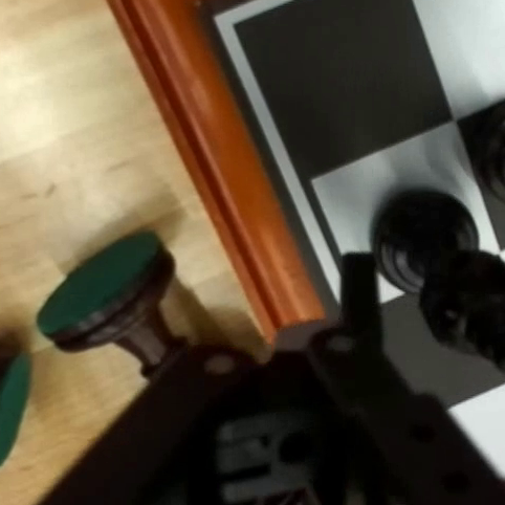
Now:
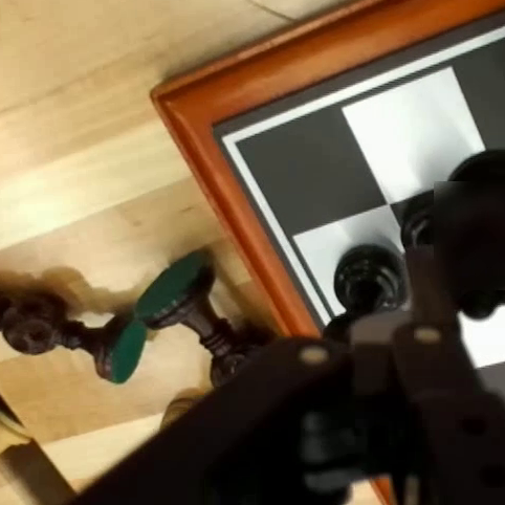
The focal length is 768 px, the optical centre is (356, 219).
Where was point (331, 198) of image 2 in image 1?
[372, 114]
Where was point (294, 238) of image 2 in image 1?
[312, 182]
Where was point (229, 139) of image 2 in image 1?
[226, 19]
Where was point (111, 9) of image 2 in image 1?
out of view
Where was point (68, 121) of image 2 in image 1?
out of view
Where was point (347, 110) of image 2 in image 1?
out of view
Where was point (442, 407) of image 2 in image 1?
on the gripper
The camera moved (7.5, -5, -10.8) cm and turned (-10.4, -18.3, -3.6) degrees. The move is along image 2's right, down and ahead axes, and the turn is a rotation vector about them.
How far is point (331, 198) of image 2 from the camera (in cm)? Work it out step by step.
Same point in image 1: (372, 114)
Lens distortion: small
With the camera's turn undone = (372, 114) rotated by (10.4, 18.3, 3.6) degrees = (647, -36)
Disparity in x = 647 - 331 = 316 px
Pixels from centre = 647 - 356 = 291 px
Depth = (focal length · move right - pixels from centre · move ahead) / disparity = (768 · 7.5 - 291 · (-10.8)) / 316 = (5760 - (-3142.8)) / 316 = 8902.8 / 316 = 28.2 cm
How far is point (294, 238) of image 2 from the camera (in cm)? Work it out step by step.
Same point in image 1: (312, 182)
Lens distortion: small
With the camera's turn undone = (312, 182) rotated by (10.4, 18.3, 3.6) degrees = (572, 40)
Disparity in x = 572 - 294 = 278 px
Pixels from centre = 572 - 356 = 216 px
Depth = (focal length · move right - pixels from centre · move ahead) / disparity = (768 · 7.5 - 216 · (-10.8)) / 278 = (5760 - (-2332.8)) / 278 = 8092.8 / 278 = 29.1 cm
